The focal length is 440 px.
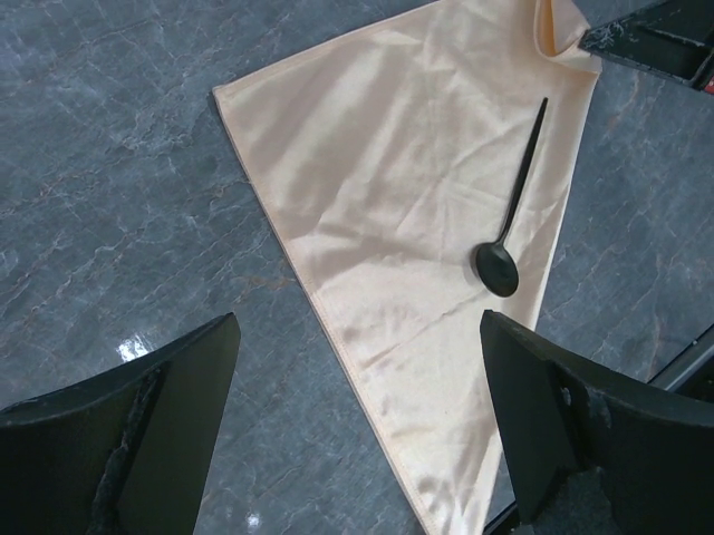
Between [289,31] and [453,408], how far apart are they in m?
0.350

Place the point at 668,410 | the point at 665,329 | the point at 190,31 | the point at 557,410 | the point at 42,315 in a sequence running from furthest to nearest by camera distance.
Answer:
the point at 665,329
the point at 190,31
the point at 42,315
the point at 557,410
the point at 668,410

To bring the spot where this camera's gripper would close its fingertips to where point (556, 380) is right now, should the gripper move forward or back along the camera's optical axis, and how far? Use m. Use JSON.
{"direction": "back", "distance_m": 0.057}

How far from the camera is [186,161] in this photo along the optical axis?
12.65 inches

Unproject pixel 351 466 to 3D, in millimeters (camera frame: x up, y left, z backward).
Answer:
(-165, 10, -365)

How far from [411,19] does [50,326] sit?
14.67 inches

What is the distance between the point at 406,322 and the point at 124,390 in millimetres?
310

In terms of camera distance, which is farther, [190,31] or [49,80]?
[190,31]

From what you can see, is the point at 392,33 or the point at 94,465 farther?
the point at 392,33

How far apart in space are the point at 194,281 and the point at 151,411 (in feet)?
0.821

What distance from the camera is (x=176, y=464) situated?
0.328 feet

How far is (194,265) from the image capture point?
0.323m

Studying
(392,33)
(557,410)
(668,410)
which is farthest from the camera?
(392,33)

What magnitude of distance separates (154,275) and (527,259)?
1.081 feet

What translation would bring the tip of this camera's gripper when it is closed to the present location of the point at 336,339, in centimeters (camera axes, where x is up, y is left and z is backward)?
(-3.8, 2.0, -20.8)

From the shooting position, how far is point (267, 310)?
341mm

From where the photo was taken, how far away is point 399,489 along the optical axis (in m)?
0.380

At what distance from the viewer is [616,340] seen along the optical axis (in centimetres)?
46.6

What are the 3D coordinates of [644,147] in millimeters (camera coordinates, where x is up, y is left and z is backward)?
(135, -312, -480)

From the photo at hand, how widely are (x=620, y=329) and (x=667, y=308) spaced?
0.075 m

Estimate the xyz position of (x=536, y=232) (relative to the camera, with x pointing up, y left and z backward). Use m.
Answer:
(0.036, -0.168, -0.426)

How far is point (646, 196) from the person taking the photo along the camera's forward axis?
482 millimetres

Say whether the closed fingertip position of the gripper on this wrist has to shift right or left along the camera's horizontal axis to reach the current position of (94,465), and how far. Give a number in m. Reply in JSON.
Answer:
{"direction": "left", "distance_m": 0.042}

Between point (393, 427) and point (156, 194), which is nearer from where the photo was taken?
point (156, 194)

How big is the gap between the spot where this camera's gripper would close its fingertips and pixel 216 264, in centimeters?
21.1

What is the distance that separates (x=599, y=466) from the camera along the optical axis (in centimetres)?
7.5

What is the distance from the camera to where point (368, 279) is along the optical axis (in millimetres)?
368
